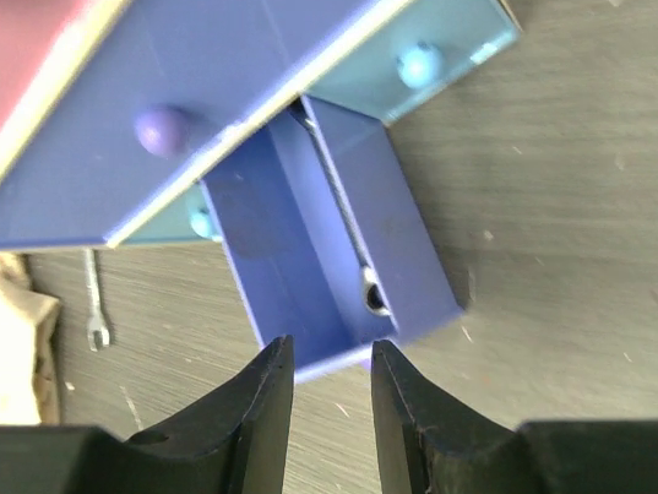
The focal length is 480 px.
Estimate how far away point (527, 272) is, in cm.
22.7
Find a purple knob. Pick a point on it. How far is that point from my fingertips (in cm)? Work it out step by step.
Where the fingertips would meet: pixel (330, 349), depth ~ 14.9 cm
Purple knob: pixel (161, 126), depth ~ 17.3 cm
Forward = object depth - fingertip depth = 17.3 - 14.9 = 2.4 cm
Right of the fingertips ~ -6.2 cm
Down from the fingertips ~ -7.7 cm
Straight-line distance = sqrt(forward**2 + right**2 + down**2) = sqrt(2.4**2 + (-6.2)**2 + (-7.7)**2) = 10.2 cm
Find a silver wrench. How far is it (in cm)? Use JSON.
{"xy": [97, 325], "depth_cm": 43.4}
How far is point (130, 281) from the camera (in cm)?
40.6
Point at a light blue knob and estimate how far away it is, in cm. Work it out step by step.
Location: (422, 64)
Opposite edges: (401, 78), (440, 52)
Apparent size = sqrt((440 - 401)**2 + (78 - 52)**2) = 47 px
Physical size ~ 1.9 cm
Depth = focal length * physical size / apparent size = 480 * 1.9 / 47 = 19.4 cm
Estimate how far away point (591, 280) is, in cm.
21.2
